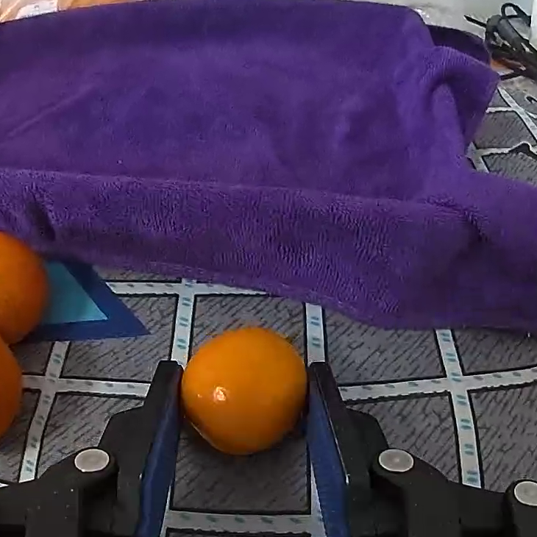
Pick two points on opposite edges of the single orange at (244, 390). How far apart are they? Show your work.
True size ≈ 3.0 cm
Edges: (231, 330), (258, 452)
Size in pixels = sqrt((258 - 231)^2 + (452 - 330)^2) = 125 px
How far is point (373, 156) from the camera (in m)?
0.187
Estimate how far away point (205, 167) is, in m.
0.190
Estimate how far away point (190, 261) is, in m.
0.149
